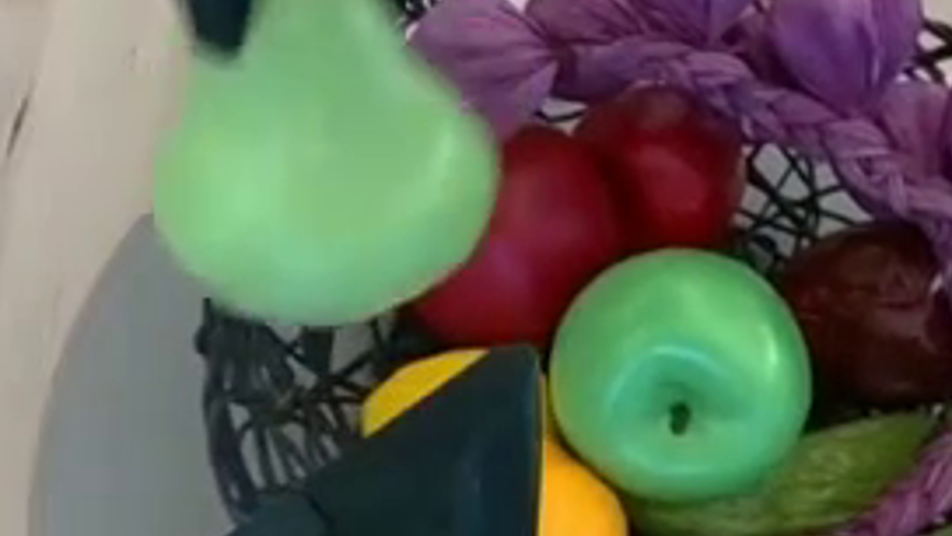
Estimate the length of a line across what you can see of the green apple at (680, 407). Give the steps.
Actual size ≈ 7.7 cm
Endpoints: (680, 250), (680, 502)
Size in the image = 502 - 250 = 252 px
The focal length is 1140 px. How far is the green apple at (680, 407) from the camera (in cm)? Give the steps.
Depth = focal length * actual size / size in the image = 1140 * 7.7 / 252 = 34.8 cm
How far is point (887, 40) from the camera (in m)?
0.362
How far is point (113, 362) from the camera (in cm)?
38.4
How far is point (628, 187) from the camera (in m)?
0.411
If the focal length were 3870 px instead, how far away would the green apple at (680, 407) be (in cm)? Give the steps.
Depth = focal length * actual size / size in the image = 3870 * 7.7 / 252 = 118.2 cm
